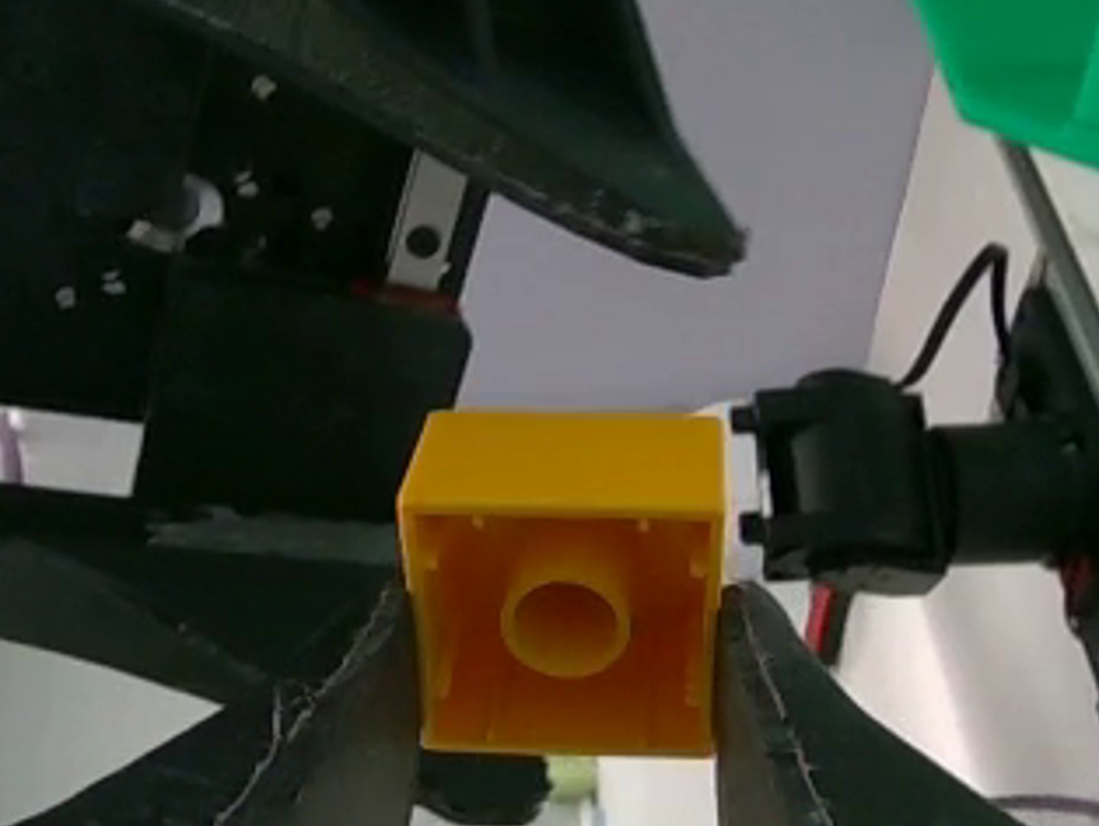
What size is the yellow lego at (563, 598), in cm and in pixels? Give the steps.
Actual size ≈ 3.5 cm
Endpoints: (563, 414), (563, 754)
Apparent size = 754 - 414 = 340 px
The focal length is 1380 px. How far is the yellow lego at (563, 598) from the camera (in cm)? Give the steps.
Distance = focal length × actual size / apparent size = 1380 × 3.5 / 340 = 14.2 cm
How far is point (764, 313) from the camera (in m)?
0.924
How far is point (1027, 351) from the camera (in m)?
0.646
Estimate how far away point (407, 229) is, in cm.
22.6
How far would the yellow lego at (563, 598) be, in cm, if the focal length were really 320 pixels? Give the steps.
Distance = focal length × actual size / apparent size = 320 × 3.5 / 340 = 3.3 cm
